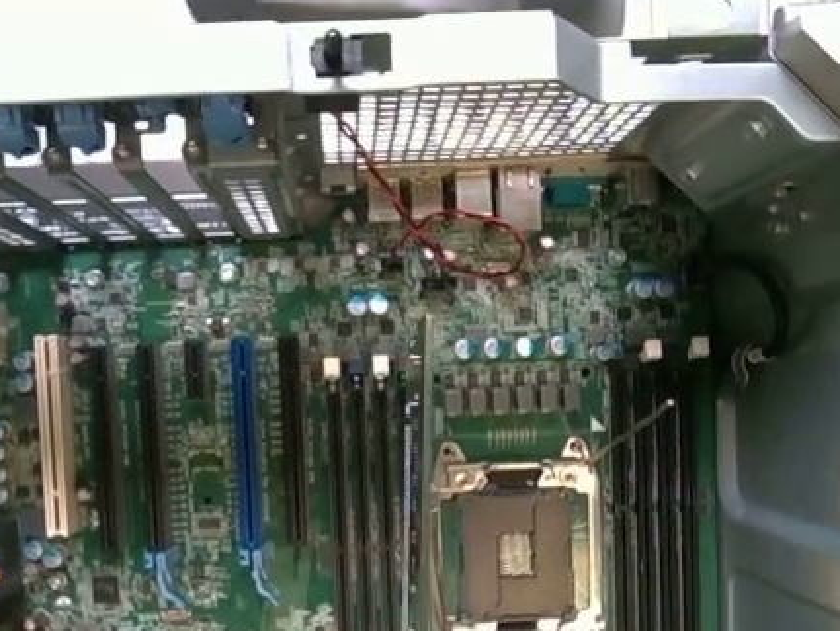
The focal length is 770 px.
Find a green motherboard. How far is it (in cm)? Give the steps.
Location: (219, 594)
Opposite edges: (17, 537), (619, 490)
Span in the image = sqrt((619 - 17)^2 + (537 - 490)^2) = 604 px
Real span: about 26.9 cm
Distance = focal length * real span / span in the image = 770 * 26.9 / 604 = 34.3 cm
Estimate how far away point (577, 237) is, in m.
0.338
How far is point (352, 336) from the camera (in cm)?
34.0
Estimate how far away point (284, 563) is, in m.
0.344
